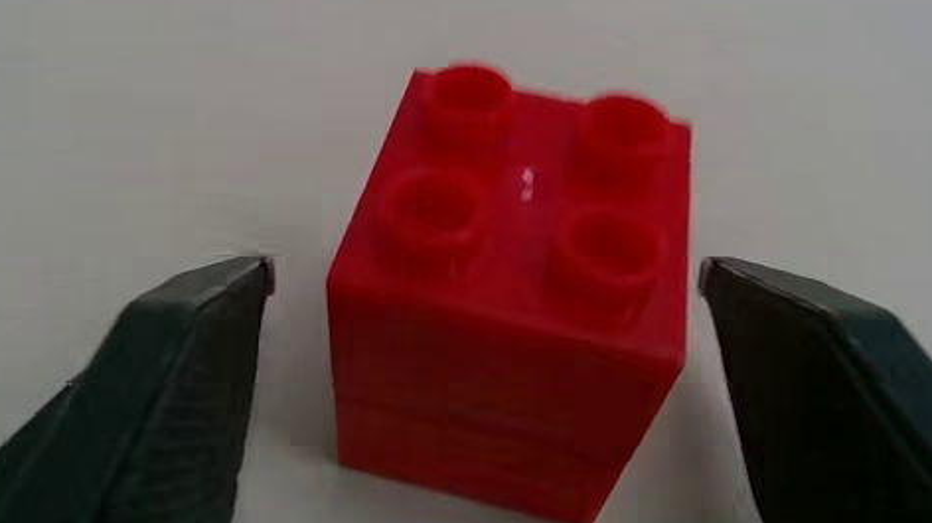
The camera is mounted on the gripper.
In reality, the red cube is 0.035 m wide.
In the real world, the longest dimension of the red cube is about 0.049 m.
